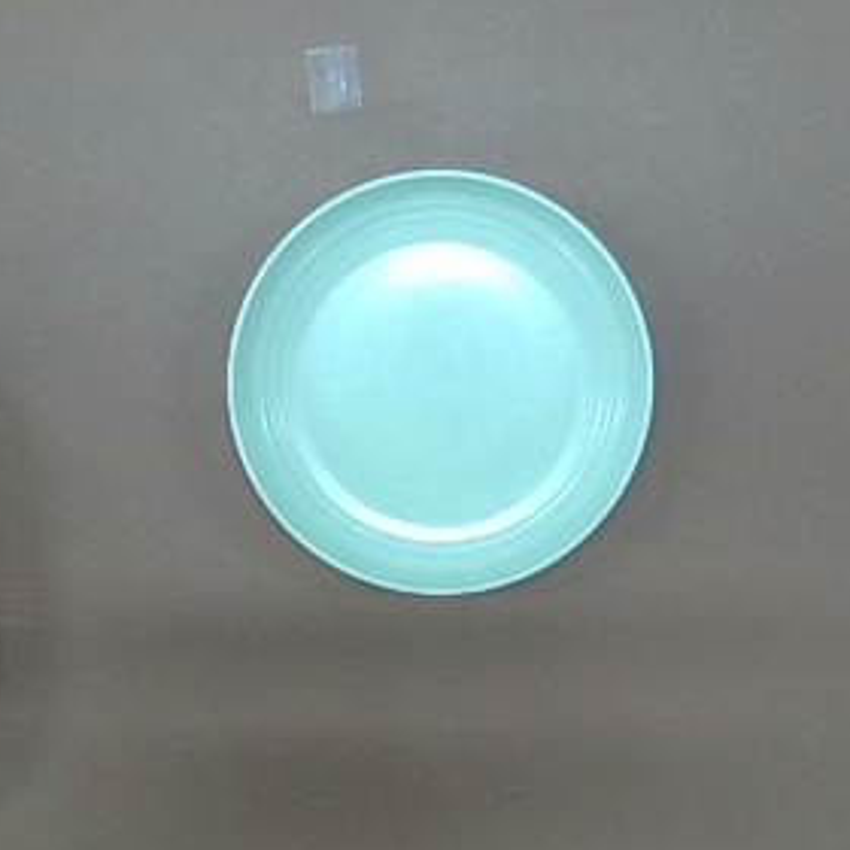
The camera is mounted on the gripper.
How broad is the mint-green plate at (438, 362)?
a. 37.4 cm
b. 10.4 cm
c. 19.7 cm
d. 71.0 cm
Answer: c.
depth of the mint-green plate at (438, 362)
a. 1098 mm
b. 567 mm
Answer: b.
